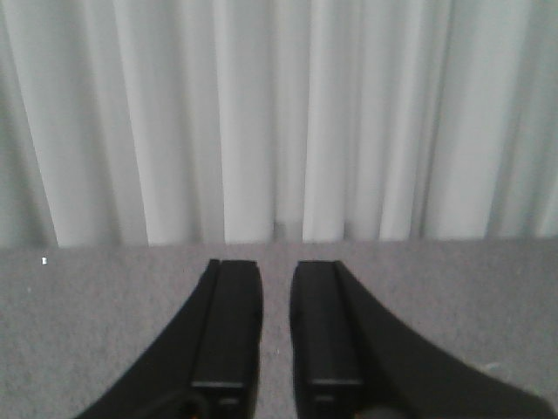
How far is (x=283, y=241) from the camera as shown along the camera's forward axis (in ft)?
2.380

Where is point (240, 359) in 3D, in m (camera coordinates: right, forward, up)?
(-0.007, 0.076, -0.030)

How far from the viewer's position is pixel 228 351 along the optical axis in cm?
7.7

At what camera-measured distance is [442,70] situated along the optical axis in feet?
2.062

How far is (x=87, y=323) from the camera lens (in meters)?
0.556

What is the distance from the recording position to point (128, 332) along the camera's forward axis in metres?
0.541

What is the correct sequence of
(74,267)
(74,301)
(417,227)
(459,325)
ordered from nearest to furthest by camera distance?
(459,325)
(74,301)
(74,267)
(417,227)

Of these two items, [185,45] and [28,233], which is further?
[28,233]

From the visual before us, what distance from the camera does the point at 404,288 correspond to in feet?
1.992

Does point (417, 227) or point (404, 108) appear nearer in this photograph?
point (404, 108)

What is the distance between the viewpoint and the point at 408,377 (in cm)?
6.5

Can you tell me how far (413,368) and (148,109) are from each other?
0.616 metres

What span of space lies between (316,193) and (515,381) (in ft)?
1.171

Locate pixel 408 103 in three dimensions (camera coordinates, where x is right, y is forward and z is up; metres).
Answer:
(0.187, 0.623, 0.126)

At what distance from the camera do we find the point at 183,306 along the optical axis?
0.089 meters

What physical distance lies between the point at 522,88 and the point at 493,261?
0.855ft

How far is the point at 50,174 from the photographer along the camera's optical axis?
2.183 feet

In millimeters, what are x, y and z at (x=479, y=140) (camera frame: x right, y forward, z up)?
(302, 648, 75)

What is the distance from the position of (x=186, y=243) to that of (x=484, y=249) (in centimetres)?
48.6

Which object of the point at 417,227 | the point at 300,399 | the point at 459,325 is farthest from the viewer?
the point at 417,227

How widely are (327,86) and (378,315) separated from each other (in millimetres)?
561

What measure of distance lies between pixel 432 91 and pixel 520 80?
12.2 centimetres

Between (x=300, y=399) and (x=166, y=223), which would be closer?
(x=300, y=399)
